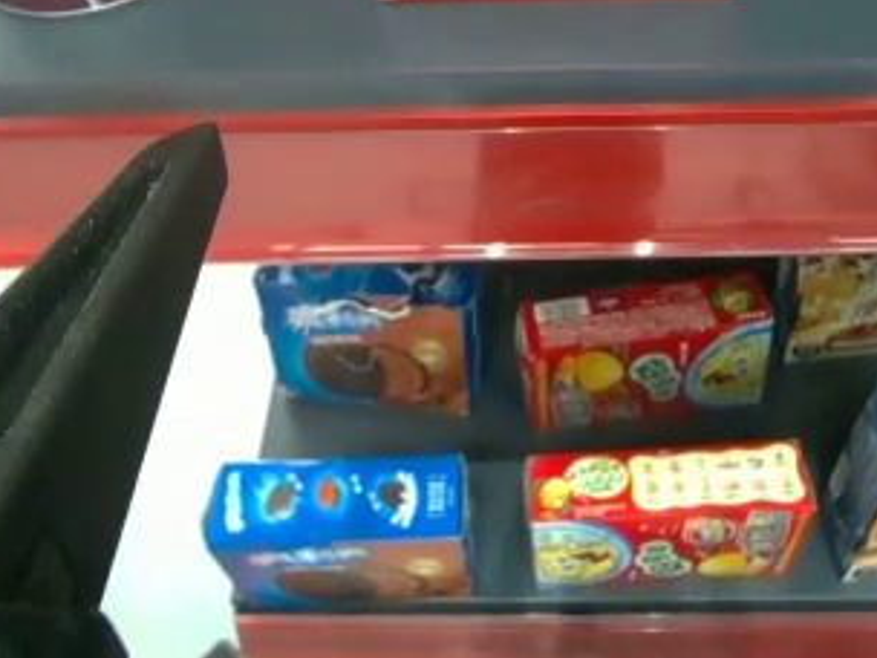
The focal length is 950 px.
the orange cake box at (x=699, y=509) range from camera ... 49.5 centimeters
